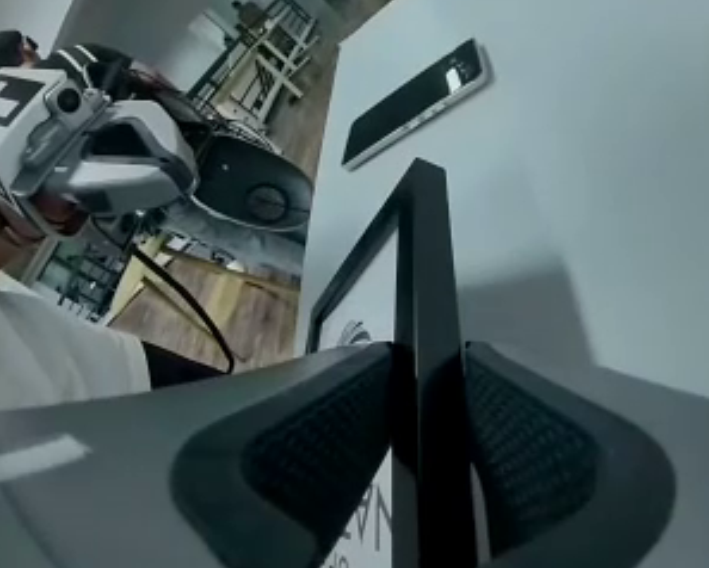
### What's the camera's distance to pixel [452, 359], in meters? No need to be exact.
0.11

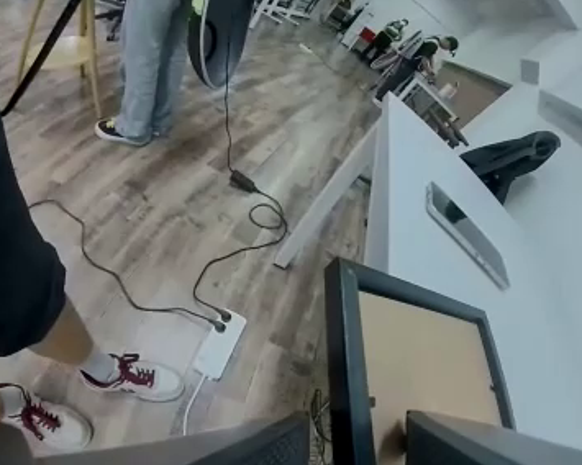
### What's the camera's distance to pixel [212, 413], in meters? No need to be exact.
0.70

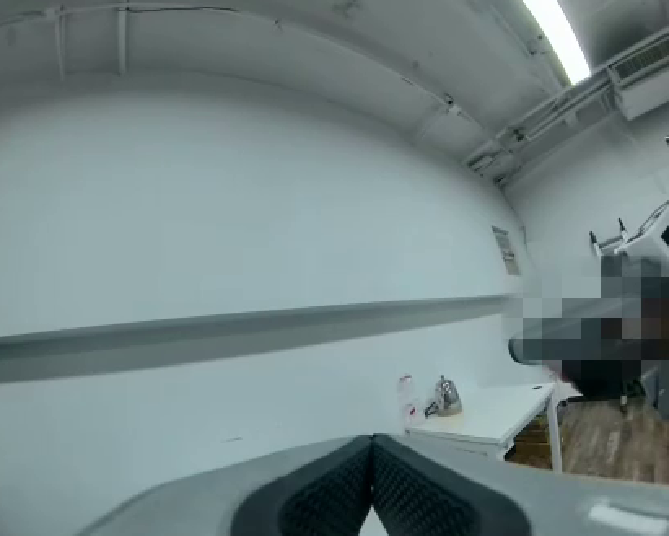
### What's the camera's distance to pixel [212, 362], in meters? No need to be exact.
0.96

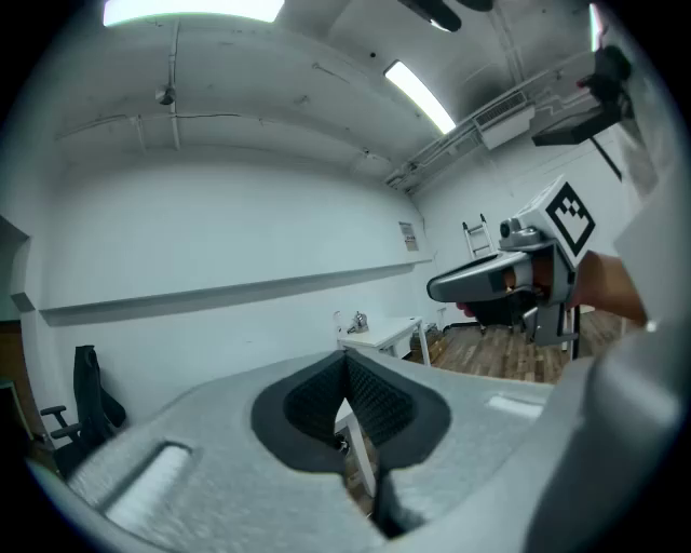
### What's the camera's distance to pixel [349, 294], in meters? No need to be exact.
2.07

